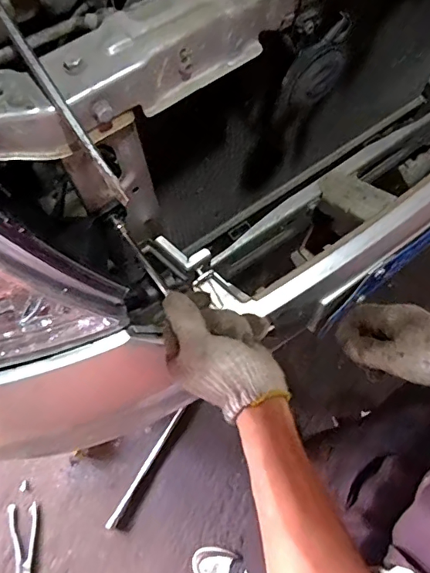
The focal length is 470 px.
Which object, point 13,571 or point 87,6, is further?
point 13,571

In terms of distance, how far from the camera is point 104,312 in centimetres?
49.3

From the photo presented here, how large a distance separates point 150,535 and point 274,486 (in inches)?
44.13

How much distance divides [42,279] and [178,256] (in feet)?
0.60

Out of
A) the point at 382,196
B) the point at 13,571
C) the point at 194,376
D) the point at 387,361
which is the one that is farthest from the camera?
the point at 13,571

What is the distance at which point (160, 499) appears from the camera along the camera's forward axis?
4.421 ft

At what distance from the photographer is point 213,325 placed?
16.06 inches

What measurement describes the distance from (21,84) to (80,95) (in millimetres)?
44

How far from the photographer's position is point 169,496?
1.35 meters

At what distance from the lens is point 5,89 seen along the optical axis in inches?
13.67

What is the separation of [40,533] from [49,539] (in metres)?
0.04

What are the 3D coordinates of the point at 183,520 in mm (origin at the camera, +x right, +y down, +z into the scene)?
(-85, 645, 1327)

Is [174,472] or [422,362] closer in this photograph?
[422,362]

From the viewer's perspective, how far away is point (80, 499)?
135.8cm

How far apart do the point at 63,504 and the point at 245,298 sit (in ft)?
3.53

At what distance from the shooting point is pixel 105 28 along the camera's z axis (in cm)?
36.7

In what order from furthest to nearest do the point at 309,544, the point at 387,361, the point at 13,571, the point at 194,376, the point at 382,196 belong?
the point at 13,571 > the point at 382,196 > the point at 387,361 > the point at 194,376 > the point at 309,544

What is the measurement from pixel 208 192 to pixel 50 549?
110.4 centimetres

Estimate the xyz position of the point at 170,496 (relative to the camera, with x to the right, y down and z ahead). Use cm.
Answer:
(-12.4, 58.6, 134.8)

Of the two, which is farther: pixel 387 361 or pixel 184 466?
pixel 184 466

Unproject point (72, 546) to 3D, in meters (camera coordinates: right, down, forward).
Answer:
(-0.382, 0.700, 1.312)

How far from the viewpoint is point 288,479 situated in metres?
0.36

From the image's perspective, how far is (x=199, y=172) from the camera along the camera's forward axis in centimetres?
77.3
